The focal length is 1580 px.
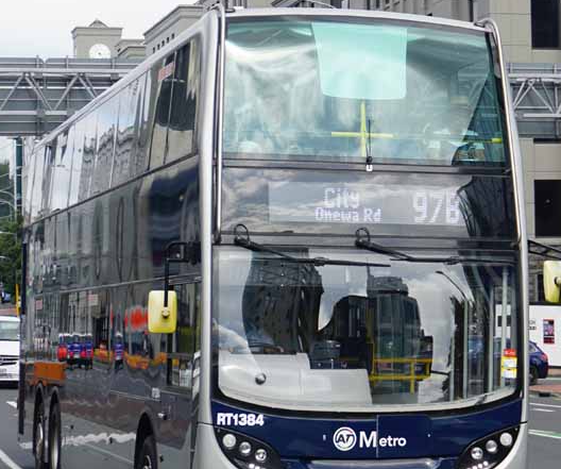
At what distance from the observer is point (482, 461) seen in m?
10.8

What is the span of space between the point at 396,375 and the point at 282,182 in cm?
154

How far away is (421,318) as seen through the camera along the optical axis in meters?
10.8

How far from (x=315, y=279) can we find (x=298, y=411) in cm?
93

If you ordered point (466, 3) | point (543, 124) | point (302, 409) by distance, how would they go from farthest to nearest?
point (466, 3) > point (543, 124) > point (302, 409)

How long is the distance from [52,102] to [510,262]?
36.2 m

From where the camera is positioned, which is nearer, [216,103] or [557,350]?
[216,103]

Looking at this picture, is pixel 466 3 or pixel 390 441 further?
pixel 466 3

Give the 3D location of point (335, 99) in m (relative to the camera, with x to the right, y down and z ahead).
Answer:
(0.38, -0.95, 11.07)

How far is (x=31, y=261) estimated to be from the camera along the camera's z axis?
64.3ft

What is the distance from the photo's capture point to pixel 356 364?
35.0 ft

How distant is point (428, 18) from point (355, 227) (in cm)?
172

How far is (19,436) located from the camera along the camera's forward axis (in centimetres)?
1943

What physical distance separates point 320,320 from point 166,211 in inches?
67.5

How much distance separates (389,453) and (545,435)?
47.4 ft

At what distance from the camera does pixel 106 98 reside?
14.8 metres

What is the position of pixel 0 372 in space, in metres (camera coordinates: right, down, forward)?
(-6.70, 3.31, 37.75)

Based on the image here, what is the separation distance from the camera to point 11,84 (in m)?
45.5

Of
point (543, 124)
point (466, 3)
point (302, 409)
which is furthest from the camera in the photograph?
point (466, 3)

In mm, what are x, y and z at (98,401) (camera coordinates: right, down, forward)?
(-1666, 1525, 14408)

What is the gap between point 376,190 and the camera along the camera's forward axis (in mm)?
10972

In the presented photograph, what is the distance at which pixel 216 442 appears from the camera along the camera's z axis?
10453mm
